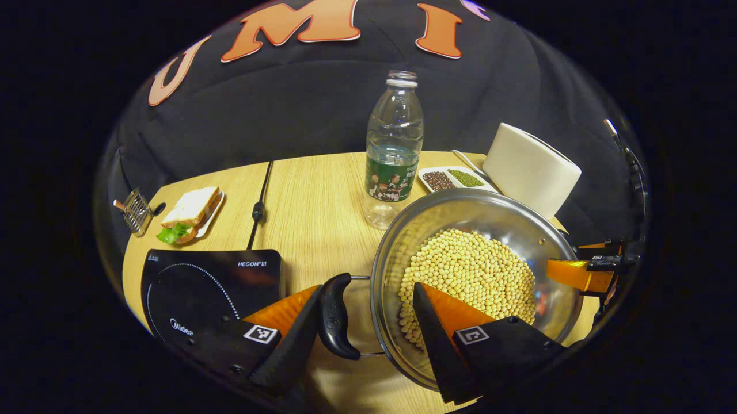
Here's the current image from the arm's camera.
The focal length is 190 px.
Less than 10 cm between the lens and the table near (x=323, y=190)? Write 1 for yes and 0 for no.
0
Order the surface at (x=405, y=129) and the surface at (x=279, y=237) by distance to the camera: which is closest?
The surface at (x=405, y=129).
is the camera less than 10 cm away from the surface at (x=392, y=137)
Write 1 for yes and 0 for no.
0
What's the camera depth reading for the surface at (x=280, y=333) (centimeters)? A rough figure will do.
6 cm.
